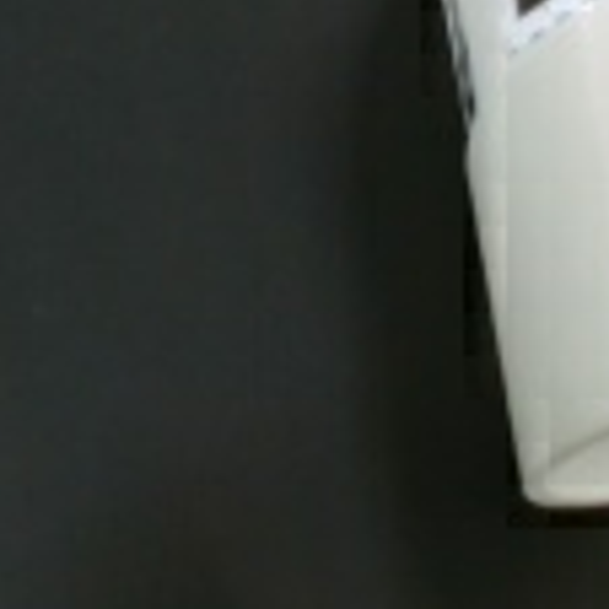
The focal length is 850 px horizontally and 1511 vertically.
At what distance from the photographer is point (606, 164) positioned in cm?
12.7

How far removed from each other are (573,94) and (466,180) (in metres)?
0.066

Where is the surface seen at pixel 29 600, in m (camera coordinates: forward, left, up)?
(0.191, 0.057, -0.035)

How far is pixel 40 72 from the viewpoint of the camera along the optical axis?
0.222 meters

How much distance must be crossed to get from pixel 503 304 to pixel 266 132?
0.080 m

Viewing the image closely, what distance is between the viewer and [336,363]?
192 millimetres

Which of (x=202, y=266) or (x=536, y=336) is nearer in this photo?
(x=536, y=336)

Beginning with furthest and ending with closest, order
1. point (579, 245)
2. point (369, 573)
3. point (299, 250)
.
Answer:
point (299, 250)
point (369, 573)
point (579, 245)

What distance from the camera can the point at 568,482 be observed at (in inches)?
5.64

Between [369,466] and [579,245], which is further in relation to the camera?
[369,466]

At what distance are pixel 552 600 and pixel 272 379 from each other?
0.067 meters

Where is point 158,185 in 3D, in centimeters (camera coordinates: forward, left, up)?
(20.9, 3.4, 1.6)

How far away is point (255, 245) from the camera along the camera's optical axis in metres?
0.202

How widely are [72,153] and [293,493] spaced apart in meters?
0.074

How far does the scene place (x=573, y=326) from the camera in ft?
0.427

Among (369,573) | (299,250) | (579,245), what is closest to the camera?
(579,245)

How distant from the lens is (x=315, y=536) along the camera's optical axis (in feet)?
0.601

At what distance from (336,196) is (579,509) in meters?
0.069

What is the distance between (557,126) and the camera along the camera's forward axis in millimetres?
133

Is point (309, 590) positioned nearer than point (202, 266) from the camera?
Yes

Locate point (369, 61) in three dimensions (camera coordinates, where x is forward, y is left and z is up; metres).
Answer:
(0.209, -0.016, 0.034)

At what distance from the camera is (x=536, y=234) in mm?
136

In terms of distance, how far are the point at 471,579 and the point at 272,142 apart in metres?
0.076
